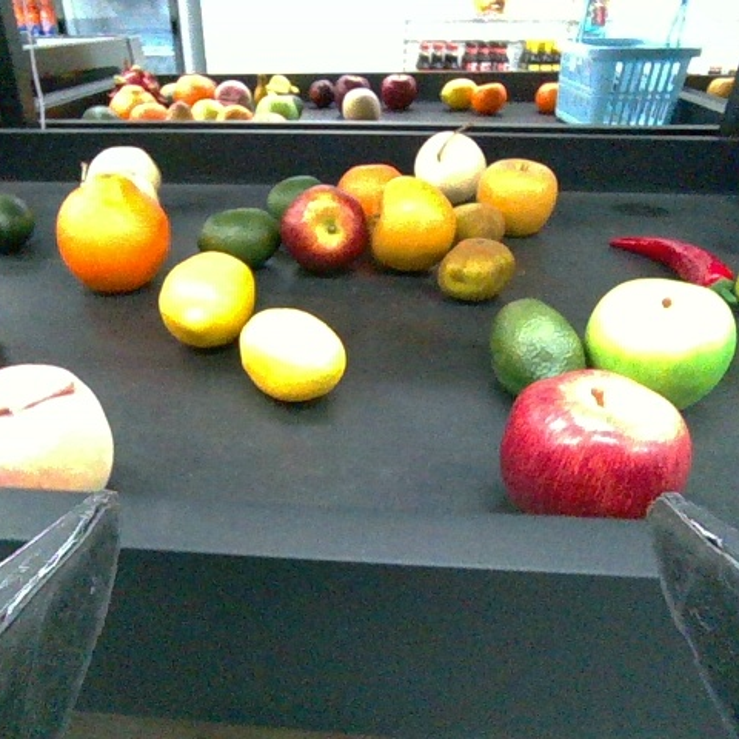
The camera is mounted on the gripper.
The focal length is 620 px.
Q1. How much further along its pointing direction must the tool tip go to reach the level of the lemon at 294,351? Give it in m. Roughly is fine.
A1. 0.27m.

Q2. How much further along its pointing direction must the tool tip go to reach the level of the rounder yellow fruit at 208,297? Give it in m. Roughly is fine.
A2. 0.34m.

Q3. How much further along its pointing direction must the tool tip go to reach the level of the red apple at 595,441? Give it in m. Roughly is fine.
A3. 0.13m.

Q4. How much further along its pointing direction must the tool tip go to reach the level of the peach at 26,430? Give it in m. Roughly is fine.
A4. 0.15m.

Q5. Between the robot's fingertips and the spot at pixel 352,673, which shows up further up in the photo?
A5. The robot's fingertips.

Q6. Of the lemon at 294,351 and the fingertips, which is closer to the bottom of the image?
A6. The fingertips.

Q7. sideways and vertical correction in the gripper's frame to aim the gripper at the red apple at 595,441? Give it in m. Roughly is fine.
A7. 0.10m to the right, then 0.08m down.

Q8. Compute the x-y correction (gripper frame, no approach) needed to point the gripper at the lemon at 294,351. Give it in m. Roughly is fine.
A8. 0.03m to the left, then 0.11m down.

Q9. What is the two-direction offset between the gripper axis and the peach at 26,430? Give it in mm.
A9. 143mm to the left, then 88mm down.

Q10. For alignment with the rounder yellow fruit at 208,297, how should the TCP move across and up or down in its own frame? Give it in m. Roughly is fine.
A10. 0.10m to the left, then 0.10m down.

